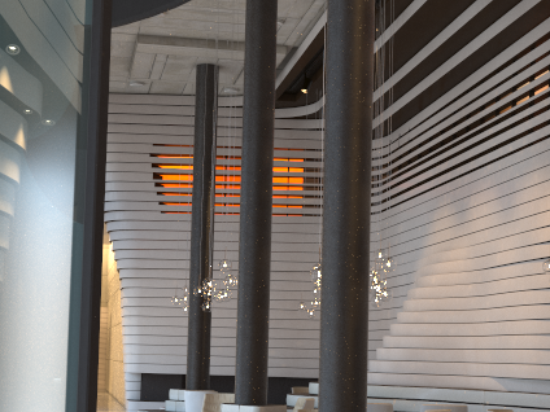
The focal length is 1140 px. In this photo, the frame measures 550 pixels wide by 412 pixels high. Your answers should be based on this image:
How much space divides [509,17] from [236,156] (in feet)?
27.8

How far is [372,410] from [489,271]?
306 centimetres

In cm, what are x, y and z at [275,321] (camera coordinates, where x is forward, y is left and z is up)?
(2130, -1, -218)

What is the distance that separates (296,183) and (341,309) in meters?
13.0

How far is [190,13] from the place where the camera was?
16.6m

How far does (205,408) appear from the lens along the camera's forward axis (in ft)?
49.3

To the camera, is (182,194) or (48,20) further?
(182,194)

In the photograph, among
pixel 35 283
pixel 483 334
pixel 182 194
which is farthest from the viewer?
pixel 182 194

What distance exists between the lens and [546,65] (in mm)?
13950

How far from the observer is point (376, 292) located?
41.6 feet

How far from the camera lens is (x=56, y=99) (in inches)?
77.1

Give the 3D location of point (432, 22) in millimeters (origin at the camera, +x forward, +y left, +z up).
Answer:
(15418, -2100, 2438)

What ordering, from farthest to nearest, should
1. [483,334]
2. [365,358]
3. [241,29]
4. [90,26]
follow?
[241,29] > [483,334] > [365,358] > [90,26]

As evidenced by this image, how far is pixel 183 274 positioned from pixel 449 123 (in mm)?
6470

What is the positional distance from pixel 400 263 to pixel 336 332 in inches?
425

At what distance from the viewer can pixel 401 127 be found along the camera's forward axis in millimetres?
20285

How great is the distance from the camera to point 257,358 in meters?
12.9

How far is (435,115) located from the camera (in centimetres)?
1833

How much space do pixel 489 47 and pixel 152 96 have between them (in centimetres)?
820

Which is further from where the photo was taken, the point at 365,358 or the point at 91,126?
the point at 365,358

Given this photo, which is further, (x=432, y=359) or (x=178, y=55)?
(x=178, y=55)

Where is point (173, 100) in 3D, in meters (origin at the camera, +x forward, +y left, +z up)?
(21.61, 1.91, 1.97)

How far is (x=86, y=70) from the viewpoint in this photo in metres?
2.02
